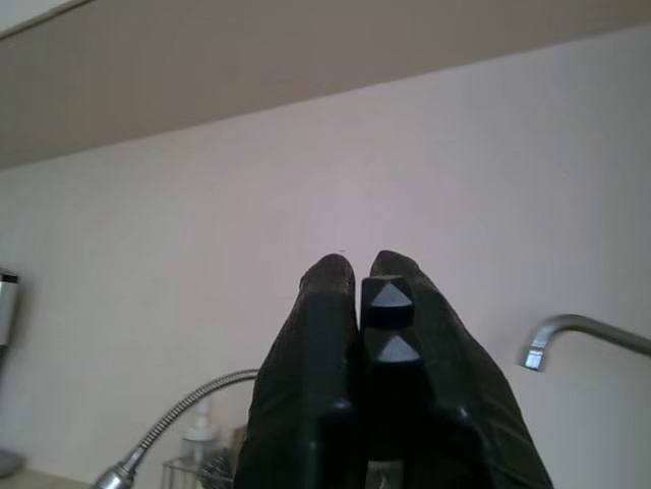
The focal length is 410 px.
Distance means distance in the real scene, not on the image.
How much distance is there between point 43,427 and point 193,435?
0.45 meters

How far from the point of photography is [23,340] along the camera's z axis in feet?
3.10

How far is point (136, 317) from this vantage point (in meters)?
0.83

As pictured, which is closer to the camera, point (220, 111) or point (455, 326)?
point (455, 326)

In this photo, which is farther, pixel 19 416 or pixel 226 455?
pixel 19 416

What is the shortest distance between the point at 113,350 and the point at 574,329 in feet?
2.65

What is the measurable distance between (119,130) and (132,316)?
440 mm

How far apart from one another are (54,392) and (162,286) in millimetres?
336

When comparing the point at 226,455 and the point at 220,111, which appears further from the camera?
the point at 220,111

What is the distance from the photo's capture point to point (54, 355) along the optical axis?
35.10 inches

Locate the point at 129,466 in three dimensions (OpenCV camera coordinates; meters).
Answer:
(-0.223, 0.259, 0.469)

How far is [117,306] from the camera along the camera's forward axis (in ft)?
2.81

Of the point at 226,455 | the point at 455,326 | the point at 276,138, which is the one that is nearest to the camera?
the point at 455,326

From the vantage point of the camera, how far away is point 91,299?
890 mm

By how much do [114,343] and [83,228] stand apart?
0.986 feet

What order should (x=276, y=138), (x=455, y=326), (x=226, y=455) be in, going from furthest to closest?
(x=276, y=138), (x=226, y=455), (x=455, y=326)

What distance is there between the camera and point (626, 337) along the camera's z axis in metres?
0.41

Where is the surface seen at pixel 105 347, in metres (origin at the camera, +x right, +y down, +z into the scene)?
(-0.451, 0.223, 0.841)

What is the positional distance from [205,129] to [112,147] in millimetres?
284

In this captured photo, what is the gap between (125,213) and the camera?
0.92 metres

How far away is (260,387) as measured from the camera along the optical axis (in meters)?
0.07

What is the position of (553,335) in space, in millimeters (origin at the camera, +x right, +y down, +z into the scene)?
(227, 96, 409)

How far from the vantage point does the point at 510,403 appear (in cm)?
7.0
